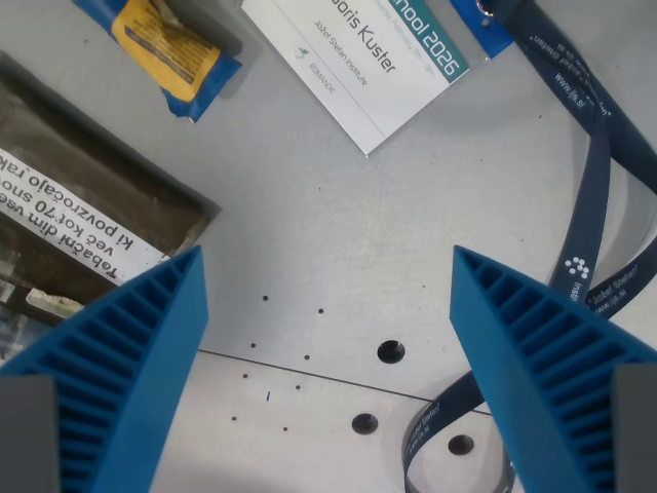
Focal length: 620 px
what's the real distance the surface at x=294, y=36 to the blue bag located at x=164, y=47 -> around 6.7 centimetres
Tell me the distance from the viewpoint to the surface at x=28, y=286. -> around 36.3 centimetres
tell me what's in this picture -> a grey surface with some holes in it, with a name badge on a dark blue lanyard, a brown pouch with a white text label, and a blue and yellow packet lying on it.
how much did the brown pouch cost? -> can't tell from the photo
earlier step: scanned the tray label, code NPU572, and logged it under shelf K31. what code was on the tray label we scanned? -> the tray label code was NPU572.
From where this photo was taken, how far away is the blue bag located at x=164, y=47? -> around 29.6 centimetres
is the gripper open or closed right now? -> it's open
